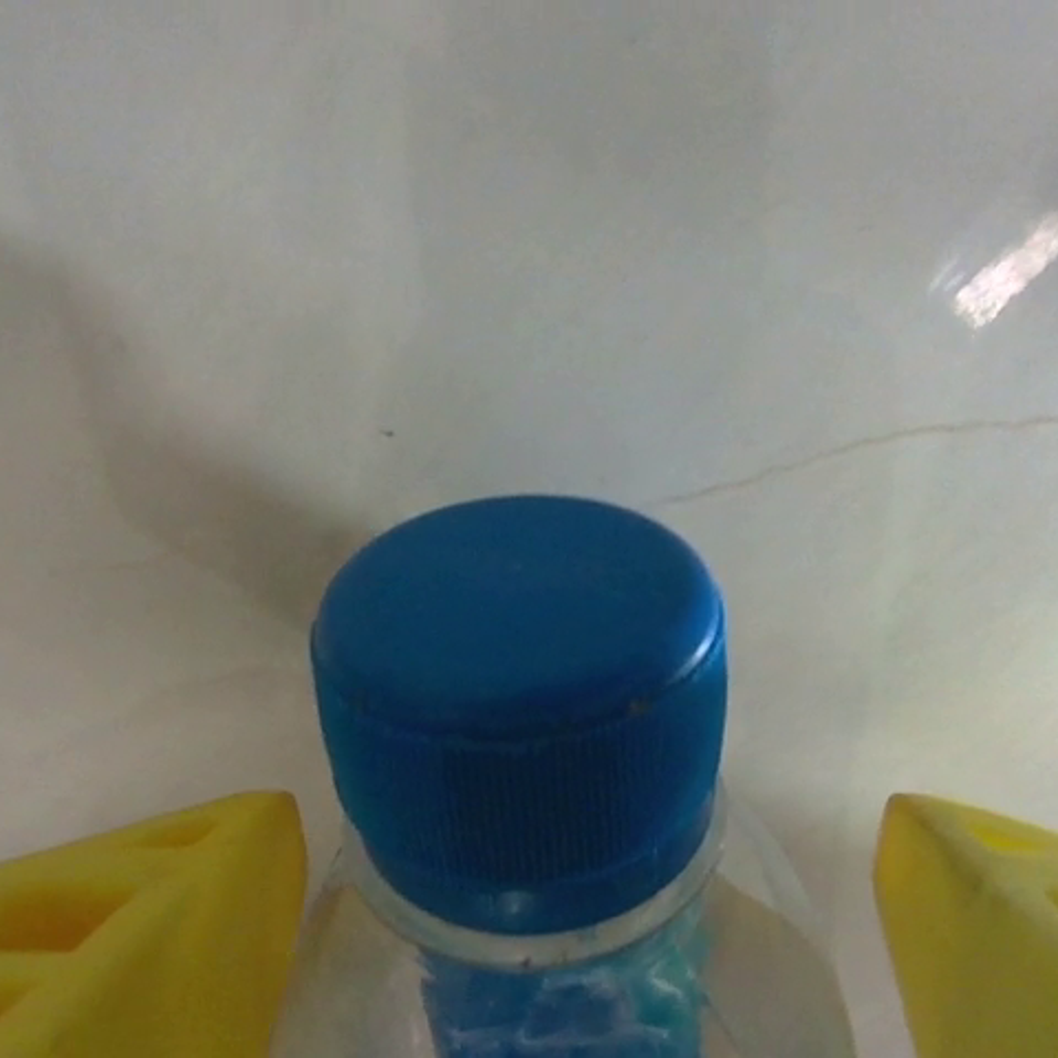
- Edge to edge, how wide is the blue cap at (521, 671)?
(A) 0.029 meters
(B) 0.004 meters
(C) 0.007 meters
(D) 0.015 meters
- (A)
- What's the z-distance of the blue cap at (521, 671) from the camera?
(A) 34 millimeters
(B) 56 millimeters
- (B)
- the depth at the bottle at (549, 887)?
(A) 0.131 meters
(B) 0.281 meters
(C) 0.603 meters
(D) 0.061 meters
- (D)
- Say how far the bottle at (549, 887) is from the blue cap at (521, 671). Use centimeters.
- 1.7 centimeters
